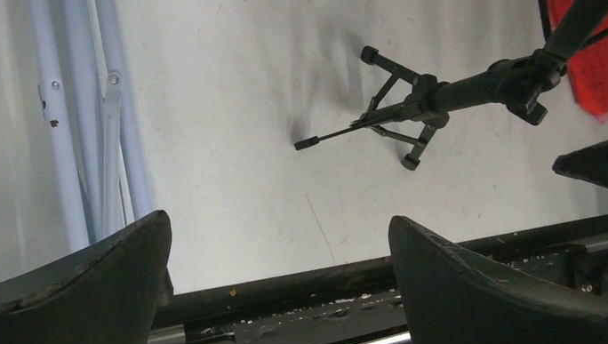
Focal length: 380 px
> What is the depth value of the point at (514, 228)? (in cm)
about 45.7 centimeters
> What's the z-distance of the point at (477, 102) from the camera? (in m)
about 0.242 meters
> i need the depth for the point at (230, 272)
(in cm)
about 34.0 centimeters
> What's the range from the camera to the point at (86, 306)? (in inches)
about 3.3 inches
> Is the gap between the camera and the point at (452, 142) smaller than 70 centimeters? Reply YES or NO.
YES
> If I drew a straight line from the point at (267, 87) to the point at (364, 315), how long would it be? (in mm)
about 244 millimeters
